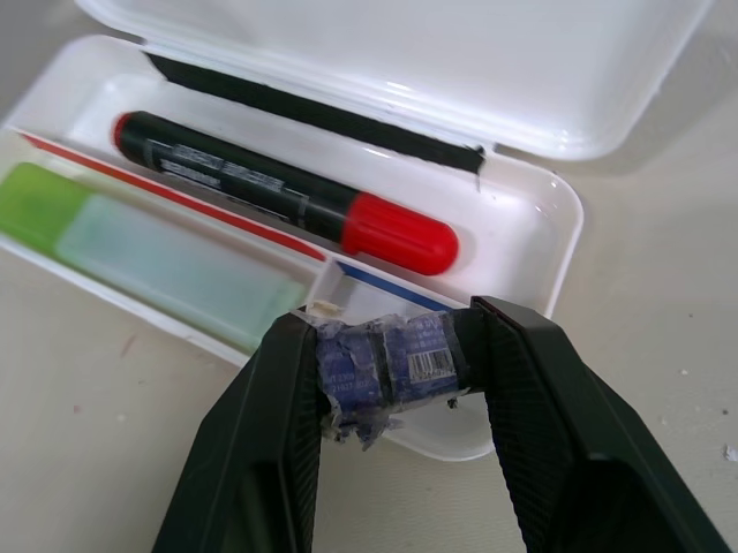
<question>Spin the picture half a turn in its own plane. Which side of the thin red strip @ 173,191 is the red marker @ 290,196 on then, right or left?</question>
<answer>Left</answer>
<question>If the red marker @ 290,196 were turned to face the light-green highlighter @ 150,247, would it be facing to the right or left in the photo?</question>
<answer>Left</answer>
